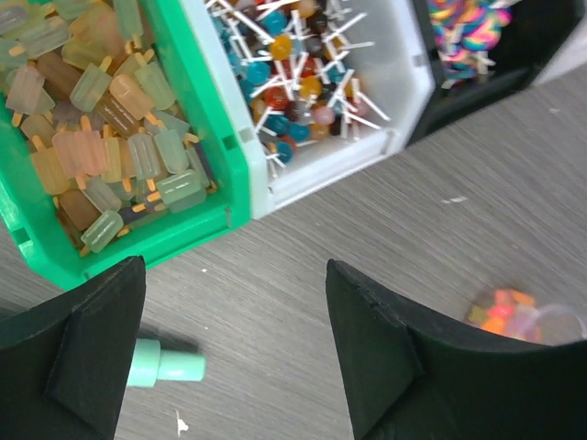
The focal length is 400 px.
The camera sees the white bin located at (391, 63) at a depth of 24 cm.
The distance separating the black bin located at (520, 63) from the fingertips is 28 cm.
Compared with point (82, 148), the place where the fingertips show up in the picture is lower.
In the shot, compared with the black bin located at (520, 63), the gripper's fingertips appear lower.
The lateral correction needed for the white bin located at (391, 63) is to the right.
